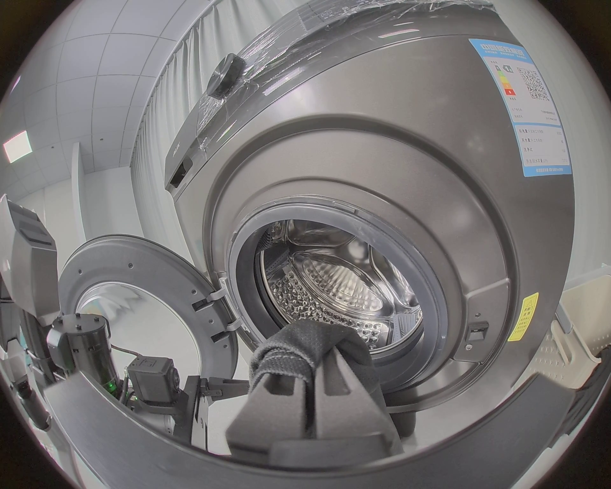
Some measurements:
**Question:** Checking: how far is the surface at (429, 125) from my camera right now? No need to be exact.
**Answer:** Approx. 8 cm

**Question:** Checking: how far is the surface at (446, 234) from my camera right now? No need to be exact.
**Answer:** Approx. 10 cm

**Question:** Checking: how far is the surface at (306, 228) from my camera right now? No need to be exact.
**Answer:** Approx. 52 cm

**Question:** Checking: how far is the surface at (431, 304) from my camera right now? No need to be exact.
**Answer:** Approx. 12 cm

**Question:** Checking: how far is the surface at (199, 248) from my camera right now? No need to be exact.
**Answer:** Approx. 30 cm

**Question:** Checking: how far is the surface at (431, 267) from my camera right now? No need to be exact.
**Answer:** Approx. 11 cm

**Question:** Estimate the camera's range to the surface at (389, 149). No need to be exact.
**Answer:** Approx. 10 cm

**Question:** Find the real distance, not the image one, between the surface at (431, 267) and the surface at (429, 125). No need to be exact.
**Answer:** Approx. 11 cm

